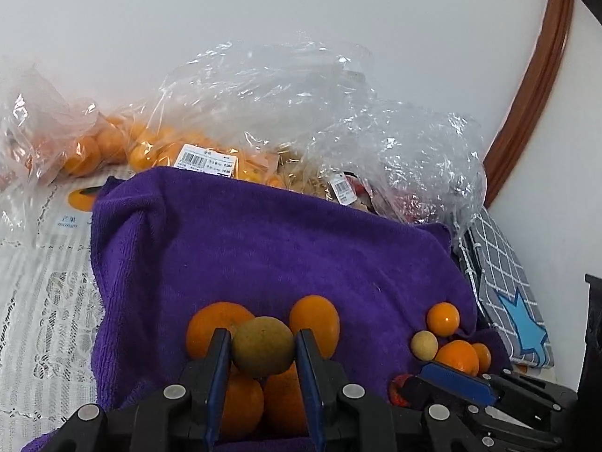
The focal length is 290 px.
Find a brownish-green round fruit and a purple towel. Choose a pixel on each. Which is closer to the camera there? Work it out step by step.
Brownish-green round fruit: pixel (263, 347), depth ≈ 11.1 cm
Purple towel: pixel (267, 248), depth ≈ 23.9 cm
Compare the depths: 11.1 < 23.9
Closer to the camera: brownish-green round fruit
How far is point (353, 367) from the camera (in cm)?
18.1
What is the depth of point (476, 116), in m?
0.424
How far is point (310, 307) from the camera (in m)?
0.171
